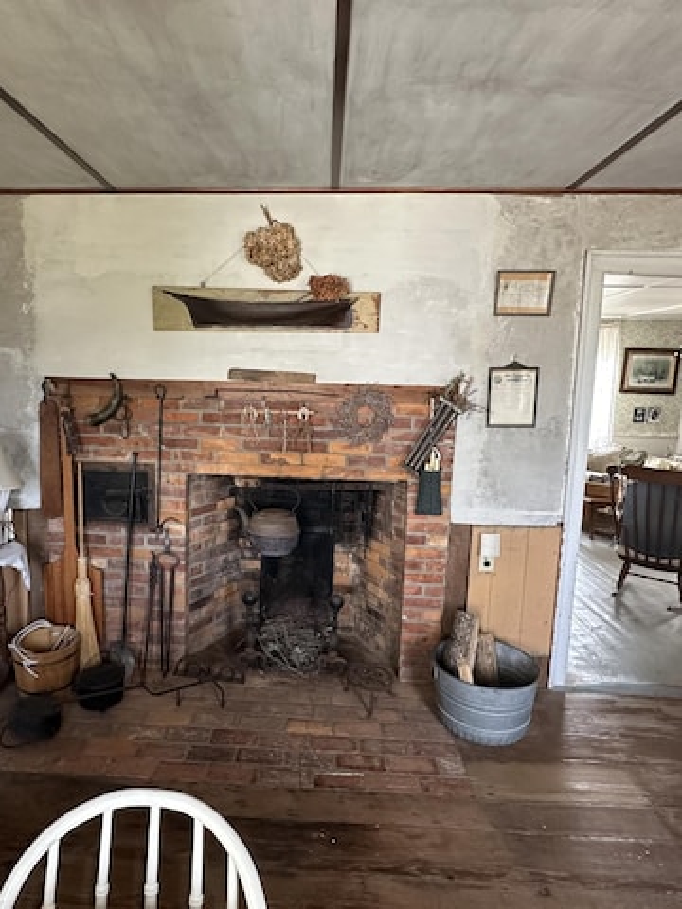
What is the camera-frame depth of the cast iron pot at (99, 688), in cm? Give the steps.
Edge pixels: (104, 659), (104, 711)
True size parallel to the image plane ≈ 23.3 cm
Apparent size = 711 - 659 = 52 px
Focal length ≈ 550 px
Distance from the camera = focal length × true size / apparent size = 550 × 23.3 / 52 = 246.4 cm
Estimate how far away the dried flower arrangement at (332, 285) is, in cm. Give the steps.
Edge pixels: (308, 287), (351, 287)
True size parallel to the image plane ≈ 19.3 cm
Apparent size = 351 - 308 = 43 px
Distance from the camera = focal length × true size / apparent size = 550 × 19.3 / 43 = 246.9 cm
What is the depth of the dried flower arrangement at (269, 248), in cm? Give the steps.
Edge pixels: (247, 231), (301, 271)
True size parallel to the image plane ≈ 30.0 cm
Apparent size = √((301 - 247)² + (271 - 231)²) = 67 px
Distance from the camera = focal length × true size / apparent size = 550 × 30.0 / 67 = 246.3 cm
